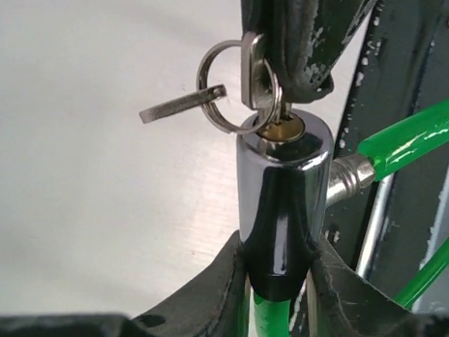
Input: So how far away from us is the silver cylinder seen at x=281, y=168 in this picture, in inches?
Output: 3
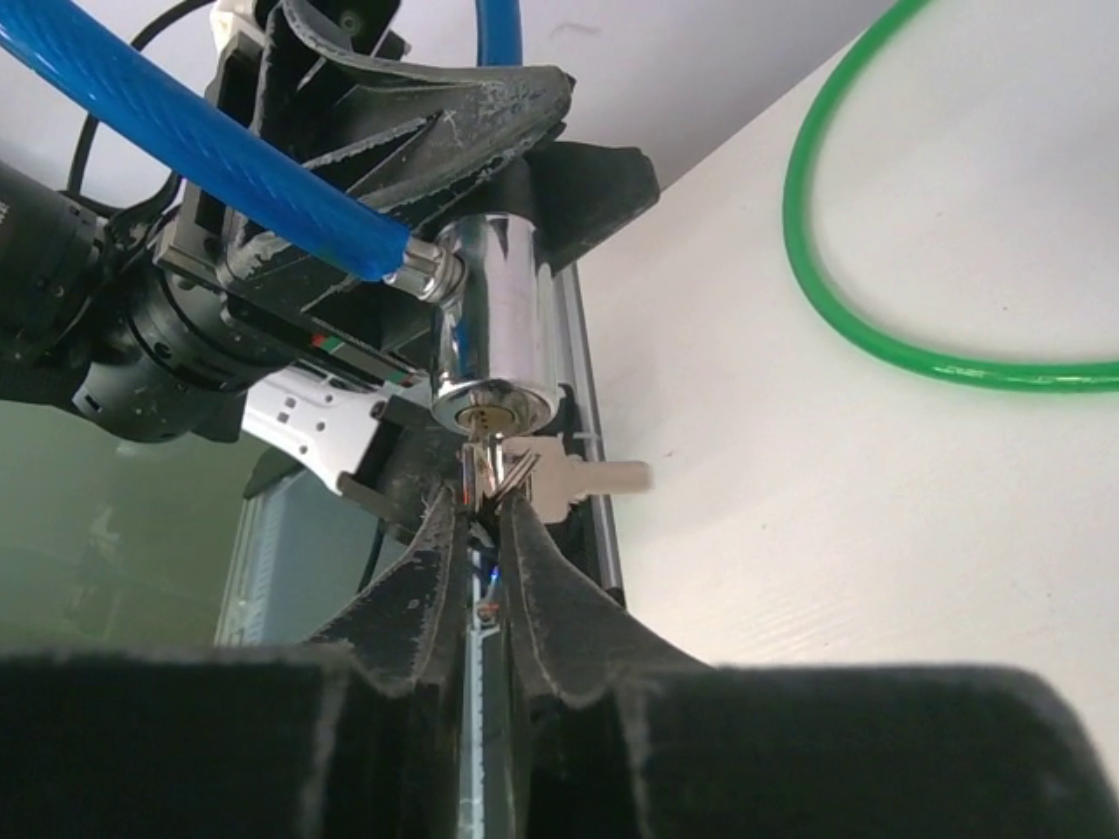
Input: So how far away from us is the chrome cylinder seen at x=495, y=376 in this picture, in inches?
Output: 5
